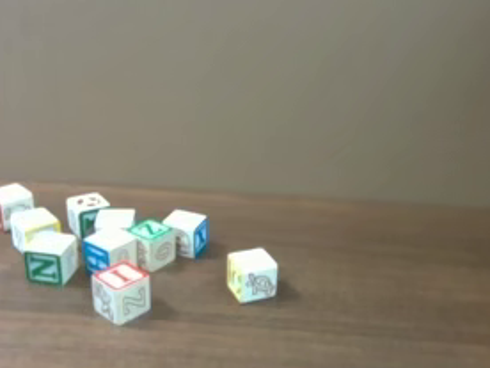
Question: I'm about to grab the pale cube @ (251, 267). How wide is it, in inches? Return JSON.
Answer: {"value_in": 1.5}

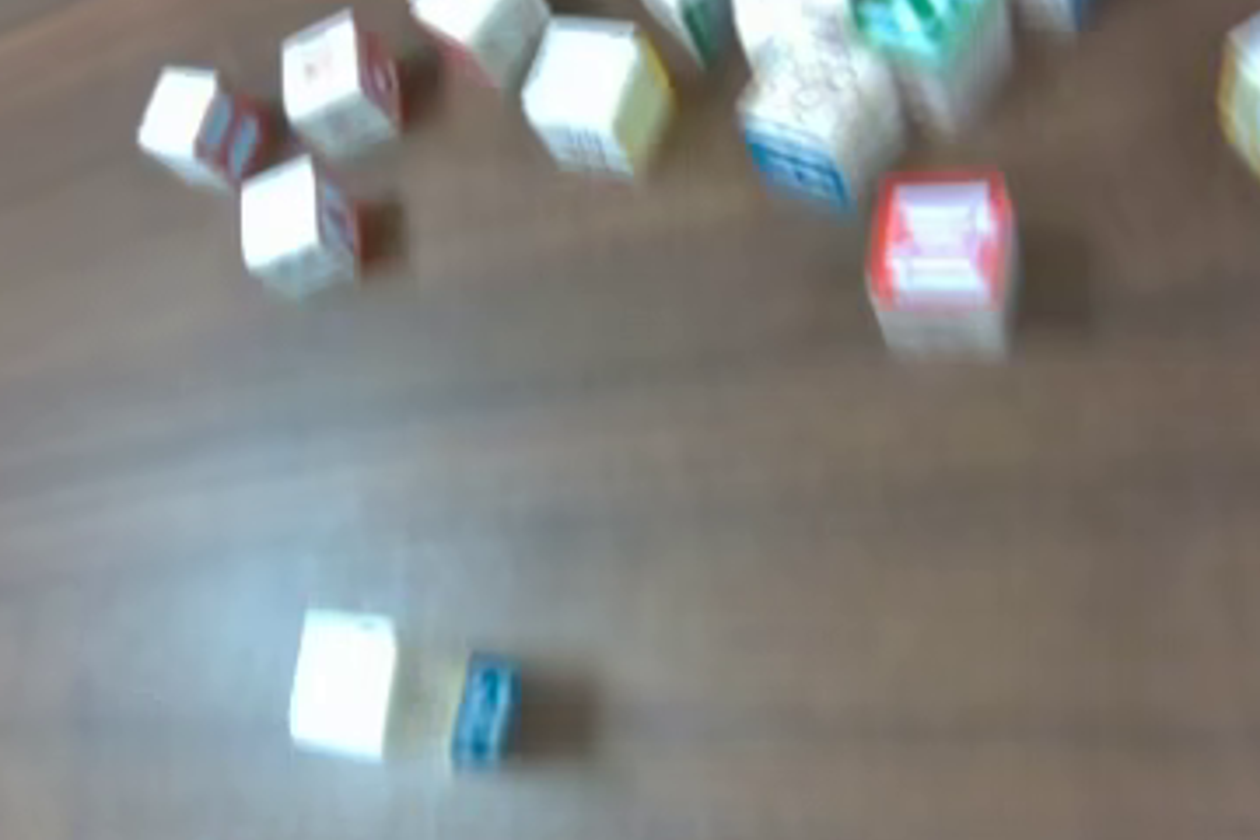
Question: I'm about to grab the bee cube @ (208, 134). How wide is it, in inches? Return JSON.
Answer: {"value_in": 1.8}

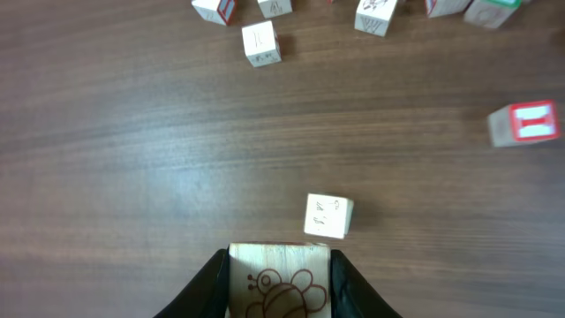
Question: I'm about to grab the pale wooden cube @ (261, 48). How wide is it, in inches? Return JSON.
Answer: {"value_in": 1.3}

